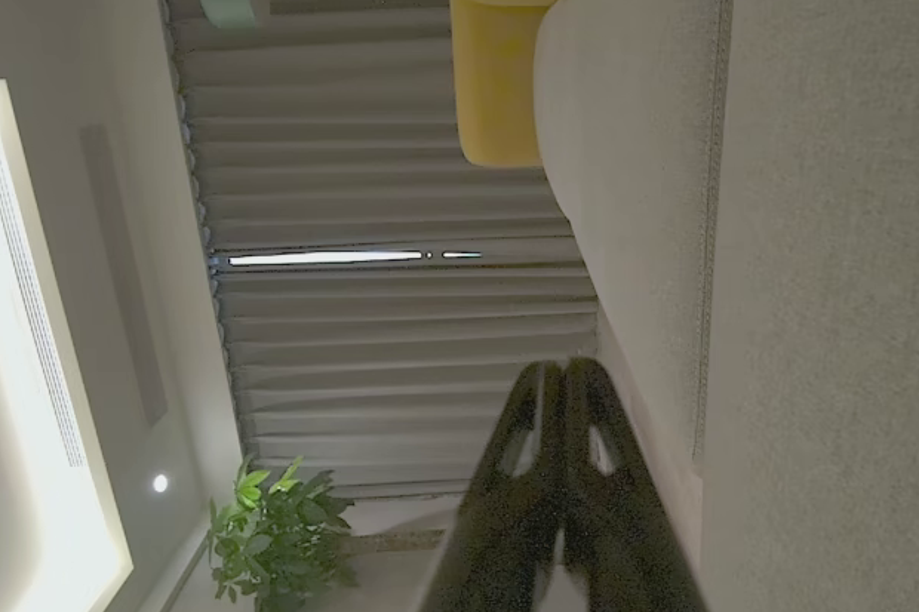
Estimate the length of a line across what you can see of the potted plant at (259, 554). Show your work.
True size ≈ 55.9 cm
Opposite edges: (213, 561), (340, 542)
Size in the image = √((340 - 213)² + (561 - 542)²) = 128 px
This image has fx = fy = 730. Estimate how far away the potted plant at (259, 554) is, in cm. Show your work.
Distance = focal length · true size / size in the image = 730 · 55.9 / 128 = 318.8 cm
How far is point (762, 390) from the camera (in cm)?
31.1
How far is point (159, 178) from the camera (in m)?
3.484
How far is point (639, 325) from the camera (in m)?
0.744
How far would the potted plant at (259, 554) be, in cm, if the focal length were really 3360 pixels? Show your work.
Distance = focal length · true size / size in the image = 3360 · 55.9 / 128 = 1467.4 cm
